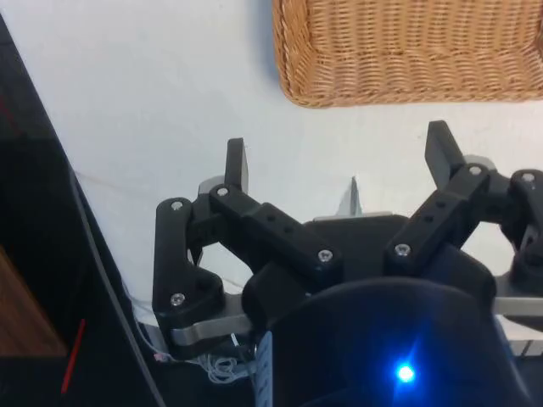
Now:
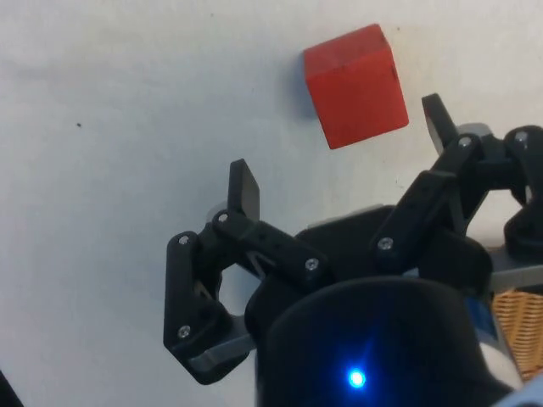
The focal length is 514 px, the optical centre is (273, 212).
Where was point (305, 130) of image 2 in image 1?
out of view
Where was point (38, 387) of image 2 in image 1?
[53, 71]
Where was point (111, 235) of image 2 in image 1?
out of view
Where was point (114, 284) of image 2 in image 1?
out of view
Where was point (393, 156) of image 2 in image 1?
out of view
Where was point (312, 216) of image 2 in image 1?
out of view
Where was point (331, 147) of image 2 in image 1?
out of view
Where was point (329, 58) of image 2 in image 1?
out of view
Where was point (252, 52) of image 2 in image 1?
out of view
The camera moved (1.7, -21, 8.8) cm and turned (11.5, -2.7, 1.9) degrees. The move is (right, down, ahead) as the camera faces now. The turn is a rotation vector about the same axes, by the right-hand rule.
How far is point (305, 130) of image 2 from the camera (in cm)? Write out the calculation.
Match in image 1: out of view, so can't triangulate
Depth by eye ≈ 35.9 cm
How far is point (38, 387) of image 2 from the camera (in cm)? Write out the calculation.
Match in image 1: (53, 71)
Lens distortion: small
Corrected for the turn = (53, 71) rotated by (-11.5, 2.7, -1.9) degrees = (85, 186)
Disparity in y = 186 - 387 = -201 px
Pixels from centre = 186 - 212 = -26 px
Depth = (focal length * move down - pixels from centre * move ahead) / disparity = (514 * (-21) - (-26) * 8.8) / (-201) = (-10794 - (-228.8)) / (-201) = -10565.2 / (-201) = 52.6 cm
